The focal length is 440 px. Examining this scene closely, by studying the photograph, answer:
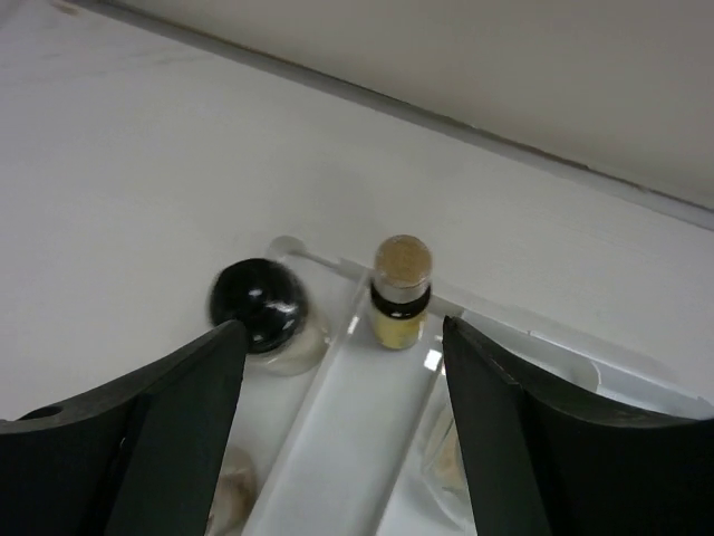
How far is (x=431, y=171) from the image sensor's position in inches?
15.73

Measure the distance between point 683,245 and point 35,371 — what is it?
550 mm

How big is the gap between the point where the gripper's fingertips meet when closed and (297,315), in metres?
0.106

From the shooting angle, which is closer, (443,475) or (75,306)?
(443,475)

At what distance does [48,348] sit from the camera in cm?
36.3

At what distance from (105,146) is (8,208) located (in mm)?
104

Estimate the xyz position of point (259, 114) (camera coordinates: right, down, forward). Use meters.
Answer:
(-0.097, -0.153, 0.428)

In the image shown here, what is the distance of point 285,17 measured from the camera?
401 mm

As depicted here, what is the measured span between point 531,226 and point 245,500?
1.023ft

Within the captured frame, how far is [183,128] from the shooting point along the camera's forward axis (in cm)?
42.7

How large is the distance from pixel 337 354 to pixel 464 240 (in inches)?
5.67

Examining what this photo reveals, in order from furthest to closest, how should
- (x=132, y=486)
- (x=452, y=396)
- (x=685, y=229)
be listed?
(x=685, y=229)
(x=452, y=396)
(x=132, y=486)

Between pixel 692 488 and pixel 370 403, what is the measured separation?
0.999 ft

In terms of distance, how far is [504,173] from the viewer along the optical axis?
0.395 meters

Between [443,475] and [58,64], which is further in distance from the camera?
[58,64]

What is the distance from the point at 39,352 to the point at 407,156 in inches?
14.09

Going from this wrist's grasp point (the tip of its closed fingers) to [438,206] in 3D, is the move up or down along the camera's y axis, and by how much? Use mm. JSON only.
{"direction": "up", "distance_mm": 77}

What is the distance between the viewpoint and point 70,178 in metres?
0.415

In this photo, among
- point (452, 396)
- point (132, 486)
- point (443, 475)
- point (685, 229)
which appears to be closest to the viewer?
point (132, 486)

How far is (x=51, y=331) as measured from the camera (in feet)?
1.208

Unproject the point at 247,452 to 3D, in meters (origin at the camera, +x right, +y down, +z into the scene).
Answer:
(-0.084, 0.136, 0.328)

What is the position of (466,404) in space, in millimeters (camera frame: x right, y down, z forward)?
(28, 35, 116)

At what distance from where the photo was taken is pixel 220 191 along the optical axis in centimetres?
40.3

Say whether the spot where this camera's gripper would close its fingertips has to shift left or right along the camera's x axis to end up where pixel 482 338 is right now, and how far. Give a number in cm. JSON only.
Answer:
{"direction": "right", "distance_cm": 3.9}

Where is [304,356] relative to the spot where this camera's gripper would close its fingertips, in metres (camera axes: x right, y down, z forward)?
(-0.032, 0.039, 0.151)

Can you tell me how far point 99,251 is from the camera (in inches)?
15.33

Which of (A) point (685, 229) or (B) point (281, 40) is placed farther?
(B) point (281, 40)
